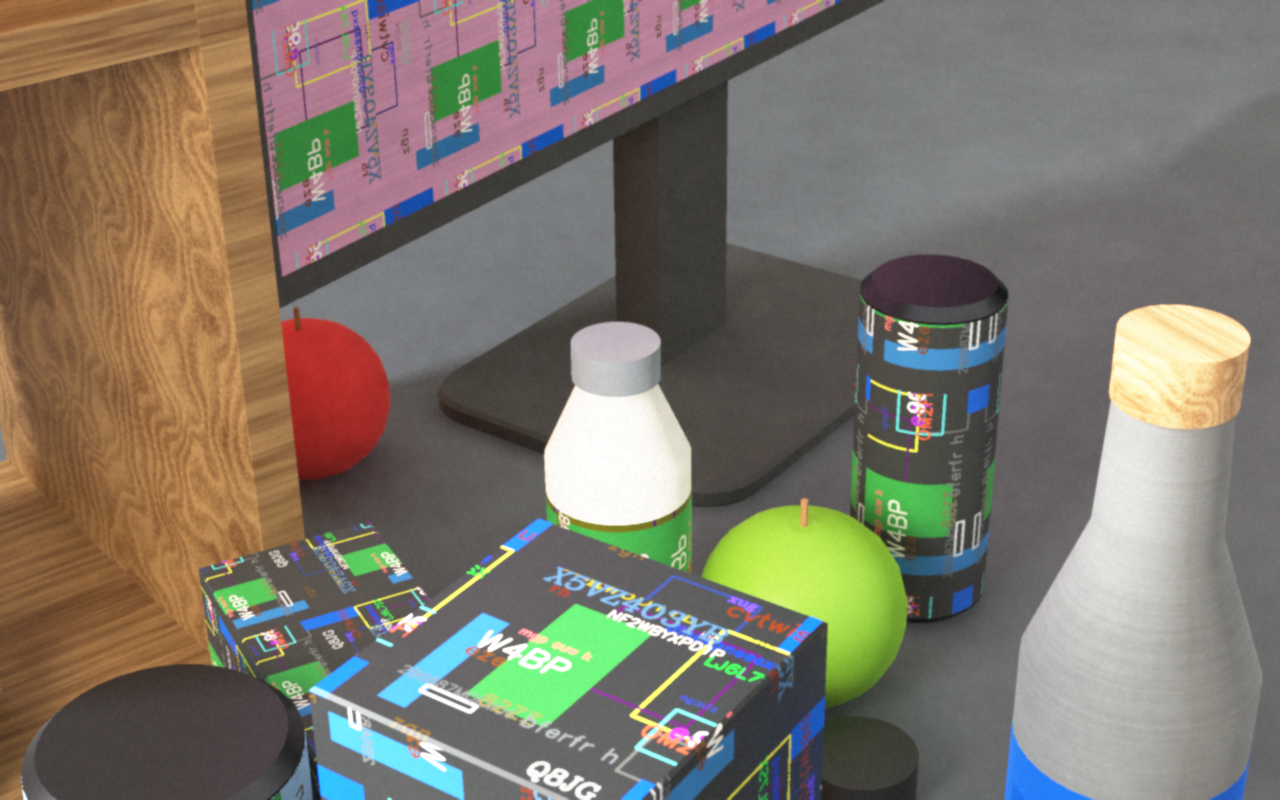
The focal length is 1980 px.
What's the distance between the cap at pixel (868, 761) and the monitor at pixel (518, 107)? About 0.284 m.
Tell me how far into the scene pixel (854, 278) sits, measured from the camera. About 1.005 m.
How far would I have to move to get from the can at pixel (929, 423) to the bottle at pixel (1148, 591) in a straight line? About 0.242 m.
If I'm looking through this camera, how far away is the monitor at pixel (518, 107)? About 0.764 m.
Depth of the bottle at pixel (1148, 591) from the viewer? About 0.472 m.
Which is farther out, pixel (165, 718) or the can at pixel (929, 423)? The can at pixel (929, 423).
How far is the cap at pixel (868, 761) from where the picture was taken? About 0.658 m.
